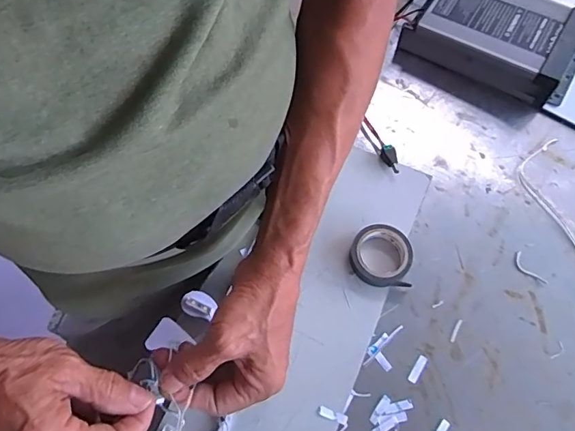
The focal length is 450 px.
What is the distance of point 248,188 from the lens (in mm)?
318

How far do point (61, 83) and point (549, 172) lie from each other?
47.7cm

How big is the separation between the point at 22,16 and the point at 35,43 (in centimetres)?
1.4

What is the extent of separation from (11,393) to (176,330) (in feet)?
0.523

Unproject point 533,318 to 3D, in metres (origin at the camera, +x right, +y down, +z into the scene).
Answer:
(0.231, 0.095, 0.441)

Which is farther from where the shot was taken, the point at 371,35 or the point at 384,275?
the point at 384,275

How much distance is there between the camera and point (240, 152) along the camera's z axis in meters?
0.284

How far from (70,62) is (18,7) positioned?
0.032 m

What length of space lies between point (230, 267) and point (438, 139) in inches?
10.57

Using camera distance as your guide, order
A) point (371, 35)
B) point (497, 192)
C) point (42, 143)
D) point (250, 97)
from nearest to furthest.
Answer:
point (42, 143), point (250, 97), point (371, 35), point (497, 192)

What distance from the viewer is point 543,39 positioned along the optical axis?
0.486 metres

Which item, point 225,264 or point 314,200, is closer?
point 314,200

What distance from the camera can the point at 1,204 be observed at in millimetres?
237

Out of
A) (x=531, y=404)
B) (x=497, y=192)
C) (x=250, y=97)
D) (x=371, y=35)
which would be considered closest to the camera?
(x=250, y=97)

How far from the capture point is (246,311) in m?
0.323

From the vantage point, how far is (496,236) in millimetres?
467

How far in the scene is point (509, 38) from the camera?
1.614 ft

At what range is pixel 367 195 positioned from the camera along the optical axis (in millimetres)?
481

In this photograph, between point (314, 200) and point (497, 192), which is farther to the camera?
point (497, 192)

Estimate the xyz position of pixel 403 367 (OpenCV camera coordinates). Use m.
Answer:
(0.104, 0.137, 0.425)

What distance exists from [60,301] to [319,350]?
0.250 m

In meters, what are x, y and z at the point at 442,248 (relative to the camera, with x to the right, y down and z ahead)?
(0.155, 0.032, 0.465)

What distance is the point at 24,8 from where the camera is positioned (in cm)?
19.6
